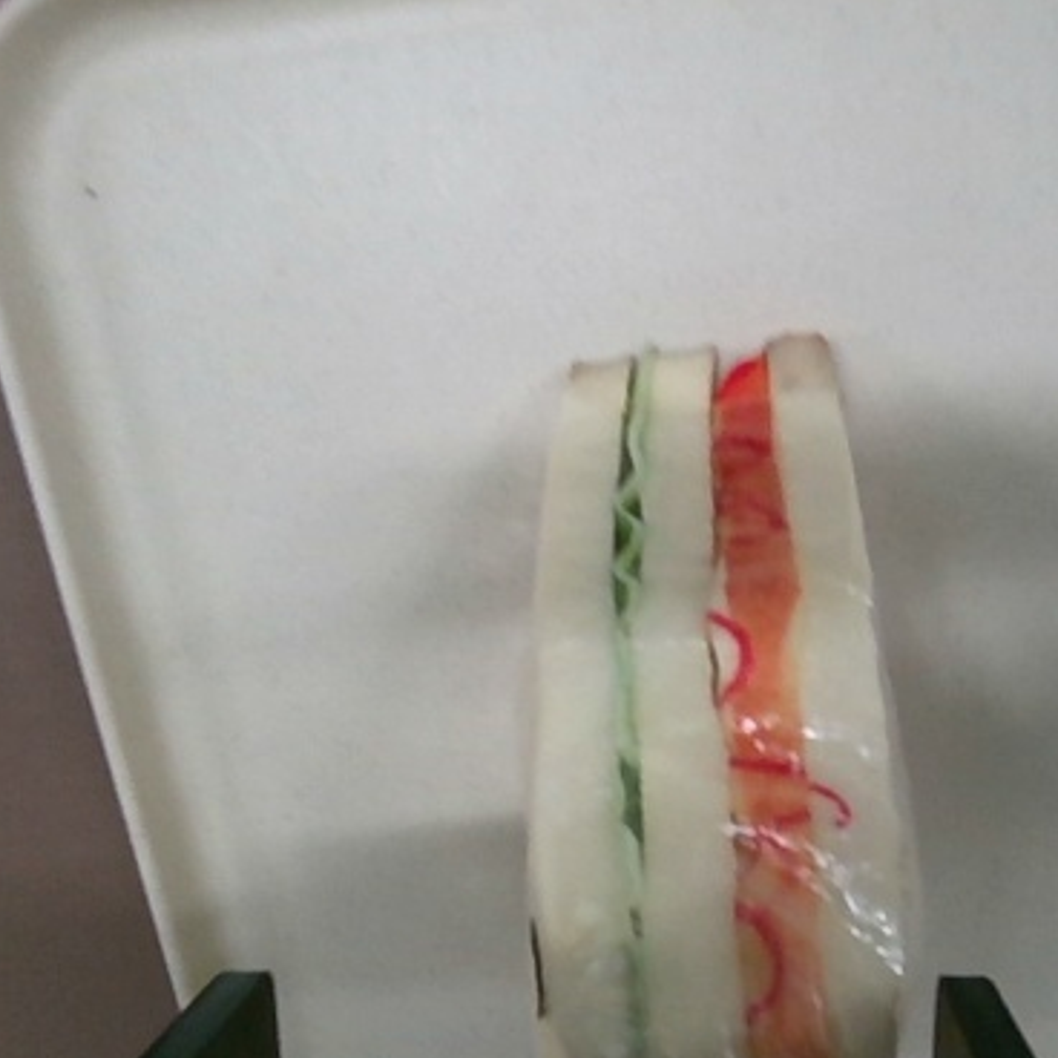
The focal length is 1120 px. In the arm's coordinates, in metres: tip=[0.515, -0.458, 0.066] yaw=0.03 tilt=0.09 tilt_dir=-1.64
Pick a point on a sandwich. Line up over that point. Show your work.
Sandwich: pixel (705, 849)
Going straight down, the gripper lands at: (615, 990)
Error right in the image ≈ 0.014 m
Error up in the image ≈ 0.033 m
Image right, in the arm's axes = (cos(yaw), sin(yaw)) = (cos(0.03), sin(0.03)) = (1.000, 0.030)
Image up, in the arm's axes = (-sin(yaw), cos(yaw)) = (-0.030, 1.000)
Move = error right · image right + error up · image up = 0.014 · (1.000, 0.030) + 0.033 · (-0.030, 1.000) = (0.013, 0.033) m
New position = tip + move = (0.515, -0.458) + (0.013, 0.033) = (0.528, -0.425) m
Distance to move = √(0.013² + 0.033²) = 0.035 m
Lined up before moving (within 0.02 m)? 0.035 ≥ 0.02, so no
